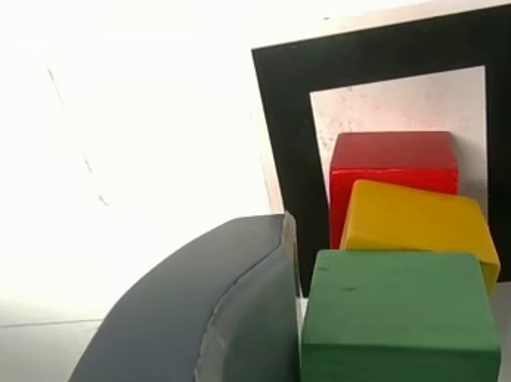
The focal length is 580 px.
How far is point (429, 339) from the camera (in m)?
0.116
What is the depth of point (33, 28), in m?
0.214
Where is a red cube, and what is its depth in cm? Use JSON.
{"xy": [418, 161], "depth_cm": 18.6}
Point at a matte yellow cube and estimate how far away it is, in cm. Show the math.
Location: (392, 217)
Endpoints: (349, 206), (494, 249)
Span in pixels = √((494 − 349)² + (249 − 206)²) = 151 px
Physical span ≈ 4.2 cm
Depth = focal length × physical span / span in pixels = 580 × 4.2 / 151 = 16.1 cm
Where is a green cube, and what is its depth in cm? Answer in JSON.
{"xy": [399, 332], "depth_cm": 11.9}
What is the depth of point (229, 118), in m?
0.220
